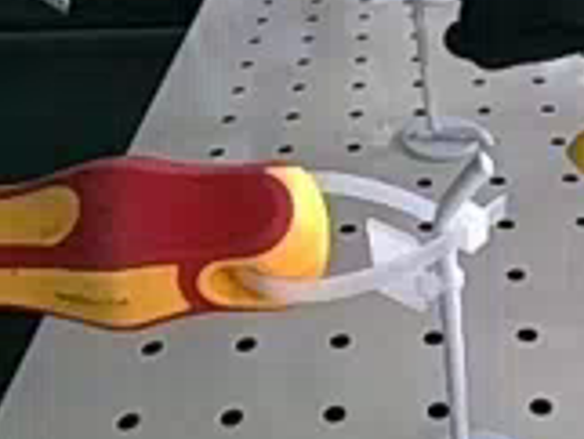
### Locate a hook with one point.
(x=458, y=353)

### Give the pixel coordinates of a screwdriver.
(x=157, y=215)

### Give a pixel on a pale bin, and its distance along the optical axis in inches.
pale bin not visible

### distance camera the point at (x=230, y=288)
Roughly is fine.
around 5 in

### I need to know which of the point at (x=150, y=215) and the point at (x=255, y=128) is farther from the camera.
the point at (x=255, y=128)

